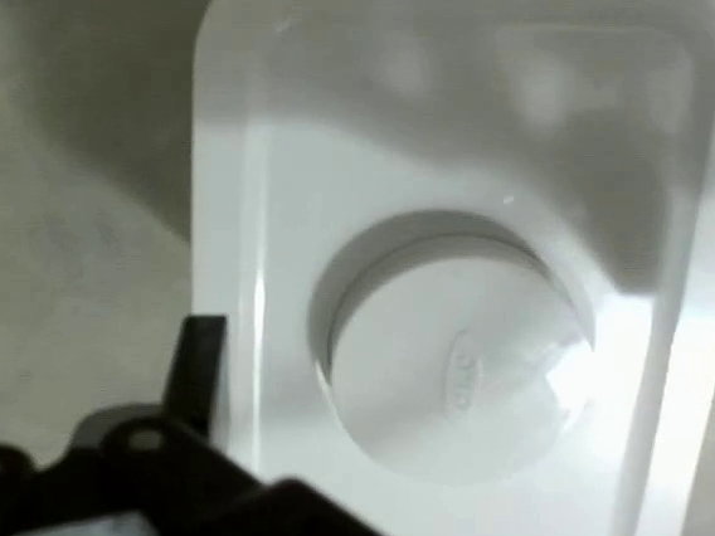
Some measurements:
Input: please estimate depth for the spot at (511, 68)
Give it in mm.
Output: Roughly 174 mm from the viewpoint.
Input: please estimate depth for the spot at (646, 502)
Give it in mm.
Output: Roughly 210 mm from the viewpoint.
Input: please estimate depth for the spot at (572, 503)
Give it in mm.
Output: Roughly 210 mm from the viewpoint.
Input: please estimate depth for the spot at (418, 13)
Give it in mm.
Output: Roughly 169 mm from the viewpoint.
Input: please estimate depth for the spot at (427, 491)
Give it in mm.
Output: Roughly 206 mm from the viewpoint.
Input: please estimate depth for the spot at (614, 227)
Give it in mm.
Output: Roughly 187 mm from the viewpoint.
